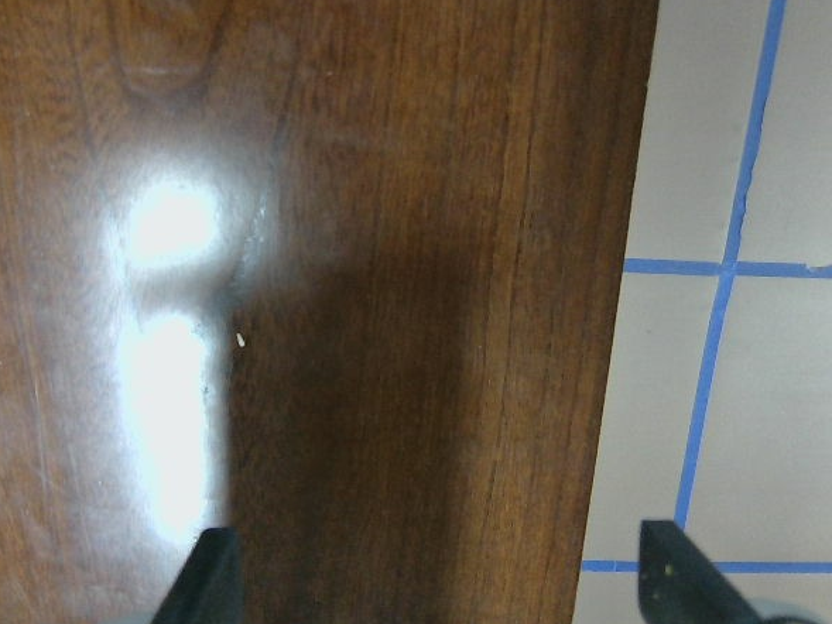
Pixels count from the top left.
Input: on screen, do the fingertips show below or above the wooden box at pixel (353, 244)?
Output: below
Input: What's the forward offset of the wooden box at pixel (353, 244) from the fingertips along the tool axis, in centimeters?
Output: approx. 6.8 centimeters
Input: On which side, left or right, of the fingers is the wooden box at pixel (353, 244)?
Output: left
